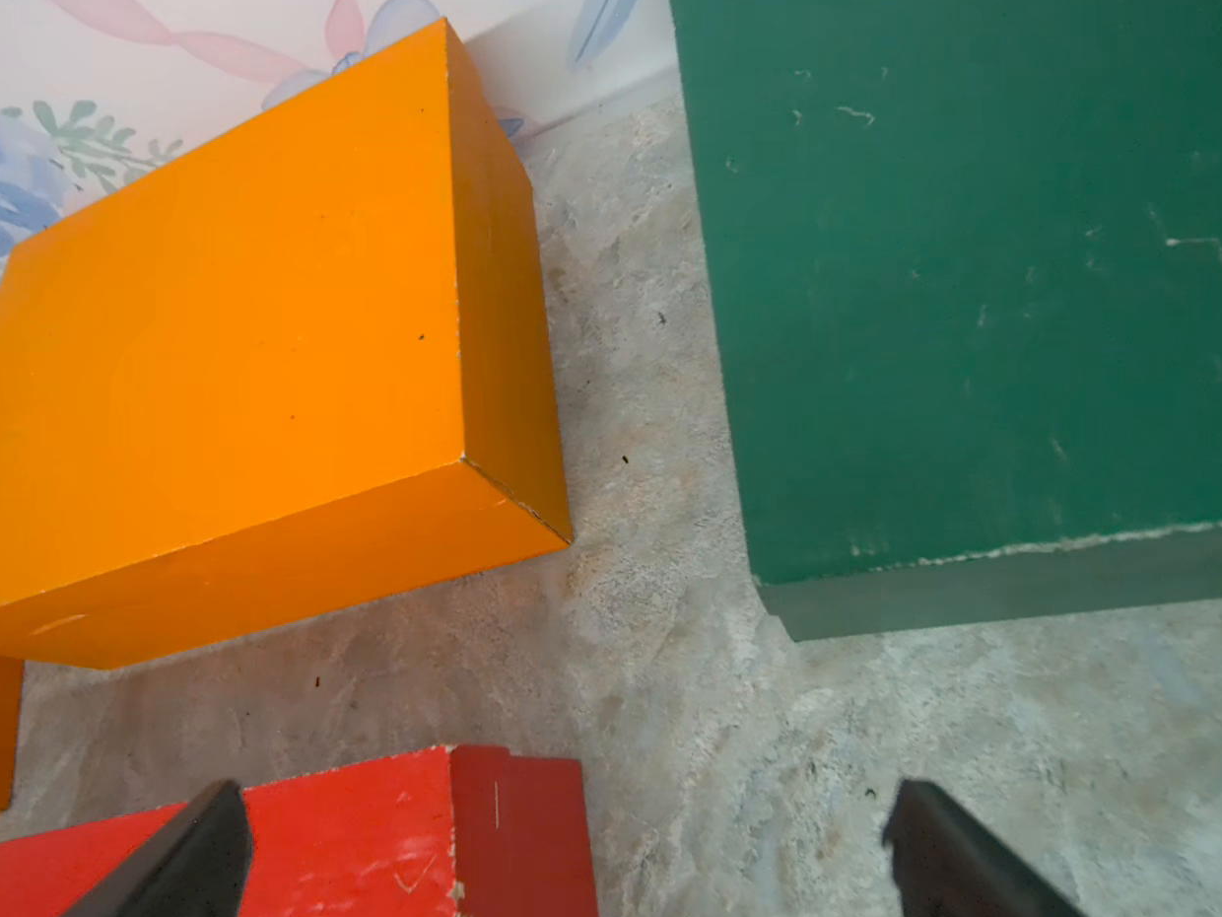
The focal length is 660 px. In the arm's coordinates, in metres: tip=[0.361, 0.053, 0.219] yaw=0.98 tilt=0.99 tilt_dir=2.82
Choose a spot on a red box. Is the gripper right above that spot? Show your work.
Red box: pixel (337, 893)
Where the gripper would land: (777, 811)
Gap right in the image ~ -0.116 m
Gap up in the image ~ -0.021 m
Image right, in the arm's axes = (cos(yaw), sin(yaw)) = (cos(0.98), sin(0.98)) = (0.557, 0.830)
Image up, in the arm's axes = (-sin(yaw), cos(yaw)) = (-0.830, 0.557)
Move = gap right * image right + gap up * image up = -0.116 * (0.557, 0.830) + (-0.021) * (-0.830, 0.557) = (-0.047, -0.108) m
Target = tip + move = (0.361, 0.053) + (-0.047, -0.108) = (0.314, -0.055) m
Distance to move = sqrt((-0.047)**2 + (-0.108)**2) = 0.118 m
Lined up (within 0.02 m)? 0.118 >= 0.02, so no
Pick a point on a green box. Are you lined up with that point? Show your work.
Green box: pixel (1115, 207)
Where the gripper would land: (777, 811)
Gap right in the image ~ 0.130 m
Gap up in the image ~ 0.150 m
Image right, in the arm's axes = (cos(yaw), sin(yaw)) = (cos(0.98), sin(0.98)) = (0.557, 0.830)
Image up, in the arm's axes = (-sin(yaw), cos(yaw)) = (-0.830, 0.557)
Move = gap right * image right + gap up * image up = 0.130 * (0.557, 0.830) + 0.150 * (-0.830, 0.557) = (-0.052, 0.191) m
Target = tip + move = (0.361, 0.053) + (-0.052, 0.191) = (0.309, 0.244) m
Distance to move = sqrt((-0.052)**2 + 0.191**2) = 0.198 m
Lined up (within 0.02 m)? 0.198 >= 0.02, so no
